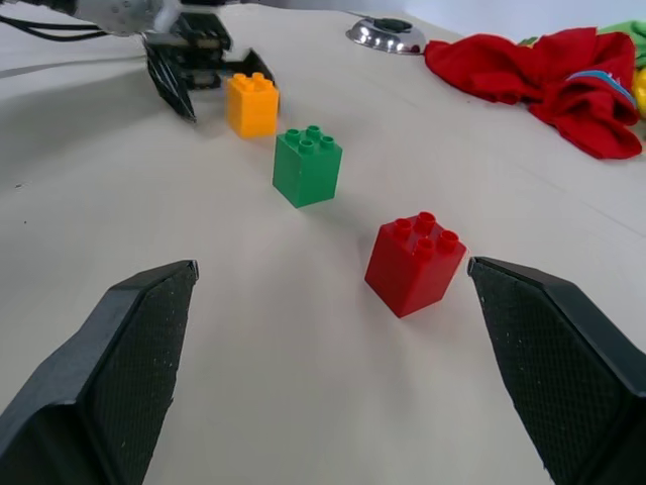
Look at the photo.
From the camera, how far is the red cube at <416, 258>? 18.0 cm
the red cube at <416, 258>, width 4.6 cm
